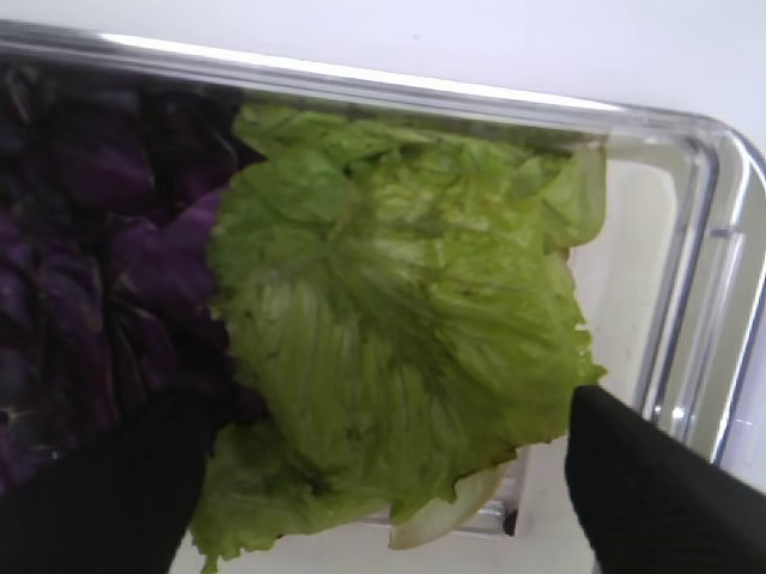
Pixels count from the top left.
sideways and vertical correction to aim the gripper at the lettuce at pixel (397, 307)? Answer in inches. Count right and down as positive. (+0.1, -0.6)
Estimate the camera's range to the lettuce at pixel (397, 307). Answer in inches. 5.5
